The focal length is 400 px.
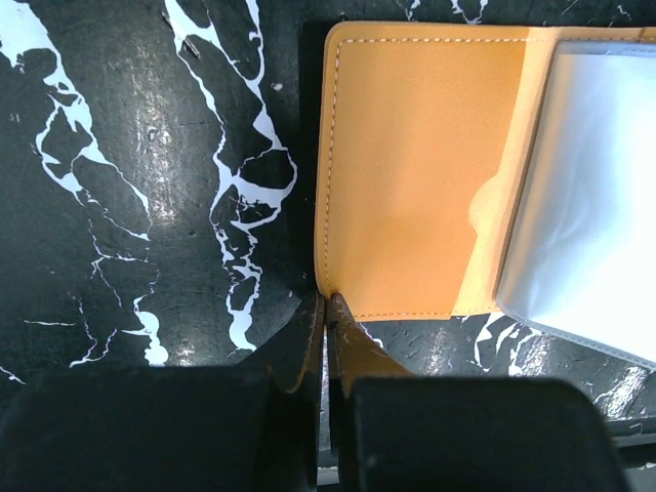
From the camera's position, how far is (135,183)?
122 mm

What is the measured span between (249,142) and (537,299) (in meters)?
0.12

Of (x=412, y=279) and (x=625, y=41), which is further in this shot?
(x=412, y=279)

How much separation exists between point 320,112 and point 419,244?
57 millimetres

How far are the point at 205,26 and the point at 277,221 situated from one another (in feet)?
0.20

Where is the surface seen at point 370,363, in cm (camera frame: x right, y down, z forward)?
(0.9, 2.4, 8.3)

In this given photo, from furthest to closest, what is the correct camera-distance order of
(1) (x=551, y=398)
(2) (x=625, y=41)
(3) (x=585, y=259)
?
(3) (x=585, y=259) > (2) (x=625, y=41) > (1) (x=551, y=398)

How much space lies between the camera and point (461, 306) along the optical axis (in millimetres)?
160

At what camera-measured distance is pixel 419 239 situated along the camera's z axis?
0.463 feet

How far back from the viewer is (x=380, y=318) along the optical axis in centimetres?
15.6

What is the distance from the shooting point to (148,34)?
105 mm

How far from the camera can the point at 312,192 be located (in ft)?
0.43

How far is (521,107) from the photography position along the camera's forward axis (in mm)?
124

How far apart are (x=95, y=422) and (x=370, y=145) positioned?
4.22 inches

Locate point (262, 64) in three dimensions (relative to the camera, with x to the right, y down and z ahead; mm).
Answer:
(-19, -53, 113)

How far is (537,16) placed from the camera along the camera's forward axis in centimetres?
11.9
